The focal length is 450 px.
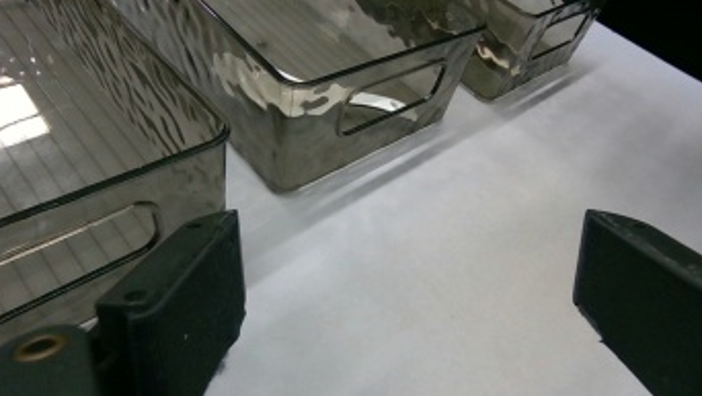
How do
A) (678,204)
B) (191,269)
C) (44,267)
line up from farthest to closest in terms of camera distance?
(678,204), (44,267), (191,269)

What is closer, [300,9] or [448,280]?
[448,280]

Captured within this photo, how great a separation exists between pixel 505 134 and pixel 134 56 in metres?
0.250

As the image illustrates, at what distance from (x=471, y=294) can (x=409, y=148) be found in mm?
111

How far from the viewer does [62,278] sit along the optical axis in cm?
19.8

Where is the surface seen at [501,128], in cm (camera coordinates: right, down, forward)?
(11.6, -5.4, 33.8)

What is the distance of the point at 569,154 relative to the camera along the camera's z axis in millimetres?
333

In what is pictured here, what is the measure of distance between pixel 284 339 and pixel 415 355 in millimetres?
61

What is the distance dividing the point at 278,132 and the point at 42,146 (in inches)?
5.03

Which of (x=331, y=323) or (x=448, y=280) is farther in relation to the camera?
(x=448, y=280)

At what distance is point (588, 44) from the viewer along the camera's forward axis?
0.466 metres

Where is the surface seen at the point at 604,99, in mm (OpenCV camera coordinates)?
(235, -91, 400)

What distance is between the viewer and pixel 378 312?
8.58 inches

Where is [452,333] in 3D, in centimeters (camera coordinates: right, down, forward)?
(5.1, 6.7, 21.8)

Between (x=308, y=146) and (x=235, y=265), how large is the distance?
0.479 feet

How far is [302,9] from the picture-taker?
39.2 centimetres

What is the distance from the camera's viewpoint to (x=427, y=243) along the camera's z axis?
9.91 inches

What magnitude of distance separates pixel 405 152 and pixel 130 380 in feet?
0.815

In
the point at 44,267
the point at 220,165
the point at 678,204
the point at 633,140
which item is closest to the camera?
the point at 220,165

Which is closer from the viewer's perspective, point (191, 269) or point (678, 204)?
point (191, 269)

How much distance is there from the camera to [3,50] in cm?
28.4

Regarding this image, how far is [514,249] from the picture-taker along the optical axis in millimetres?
261

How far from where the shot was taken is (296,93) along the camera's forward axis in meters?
0.201
